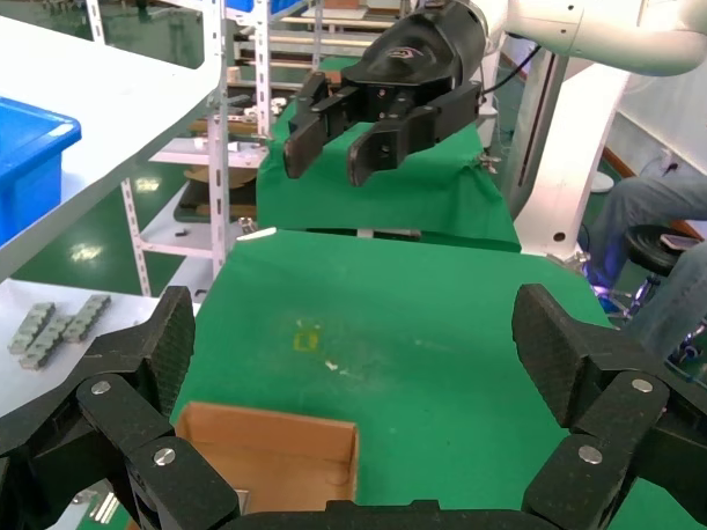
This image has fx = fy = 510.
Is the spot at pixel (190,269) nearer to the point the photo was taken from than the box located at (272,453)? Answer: no
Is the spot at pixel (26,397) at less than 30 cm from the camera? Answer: no
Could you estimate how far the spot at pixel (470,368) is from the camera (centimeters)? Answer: Somewhere near 65.8 cm.
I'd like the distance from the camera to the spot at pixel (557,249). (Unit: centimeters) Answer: Its depth is about 201.0 cm.
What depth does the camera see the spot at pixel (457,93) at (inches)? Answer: 13.6 in, roughly.
